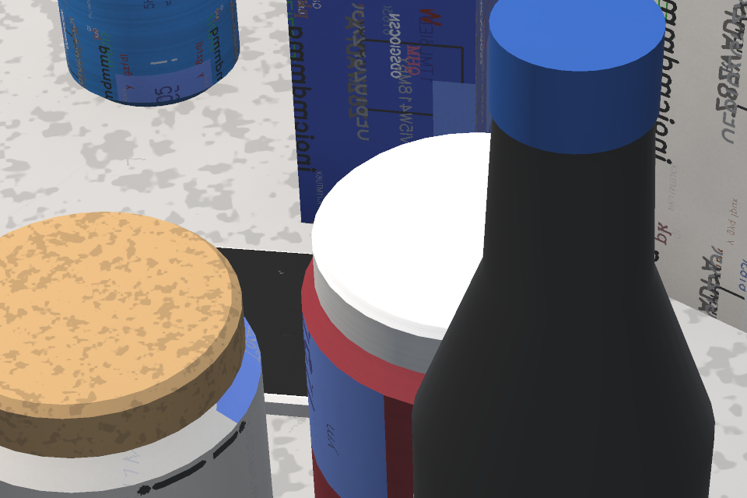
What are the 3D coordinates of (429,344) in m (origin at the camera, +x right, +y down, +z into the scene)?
(0.012, 0.021, 0.464)

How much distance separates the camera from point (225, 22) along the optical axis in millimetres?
734

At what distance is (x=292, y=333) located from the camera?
632 mm

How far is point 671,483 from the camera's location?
39.5 centimetres

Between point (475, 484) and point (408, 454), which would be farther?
point (408, 454)

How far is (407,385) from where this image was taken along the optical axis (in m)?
0.47

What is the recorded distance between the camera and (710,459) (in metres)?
0.41

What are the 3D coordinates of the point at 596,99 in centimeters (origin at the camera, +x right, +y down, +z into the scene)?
(3.7, -2.5, 34.7)

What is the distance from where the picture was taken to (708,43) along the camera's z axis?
587 millimetres

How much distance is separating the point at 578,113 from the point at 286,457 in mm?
274

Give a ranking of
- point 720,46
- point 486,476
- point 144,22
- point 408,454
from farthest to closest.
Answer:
point 144,22 → point 720,46 → point 408,454 → point 486,476

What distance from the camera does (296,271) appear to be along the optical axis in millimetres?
655

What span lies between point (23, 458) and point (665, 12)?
0.825 feet

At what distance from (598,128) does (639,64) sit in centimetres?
1.3

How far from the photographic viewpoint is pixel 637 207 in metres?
0.37

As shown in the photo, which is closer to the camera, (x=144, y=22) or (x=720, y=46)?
(x=720, y=46)

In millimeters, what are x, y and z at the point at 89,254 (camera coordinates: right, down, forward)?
(-62, 1, 452)

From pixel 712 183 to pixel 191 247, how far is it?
21.4 cm

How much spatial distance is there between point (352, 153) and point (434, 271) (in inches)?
7.55

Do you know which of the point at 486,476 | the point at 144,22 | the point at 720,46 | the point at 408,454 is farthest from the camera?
the point at 144,22

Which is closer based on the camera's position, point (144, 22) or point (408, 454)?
point (408, 454)

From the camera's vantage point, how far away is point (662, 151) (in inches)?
24.43

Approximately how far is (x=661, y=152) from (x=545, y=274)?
0.846 feet
